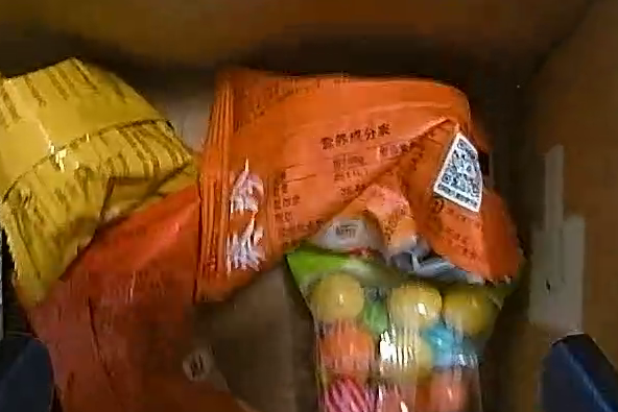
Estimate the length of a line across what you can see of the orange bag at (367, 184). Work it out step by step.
Real size ≈ 8.2 cm
Endpoints: (200, 184), (485, 184)
Size in the image = 485 - 200 = 285 px
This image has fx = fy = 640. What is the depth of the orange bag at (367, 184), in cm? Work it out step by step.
Depth = focal length × real size / size in the image = 640 × 8.2 / 285 = 18.4 cm
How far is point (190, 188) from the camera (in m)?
0.198
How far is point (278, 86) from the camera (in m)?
0.183
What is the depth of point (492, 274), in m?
0.167
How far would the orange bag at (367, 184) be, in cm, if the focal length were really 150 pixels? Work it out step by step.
Depth = focal length × real size / size in the image = 150 × 8.2 / 285 = 4.3 cm
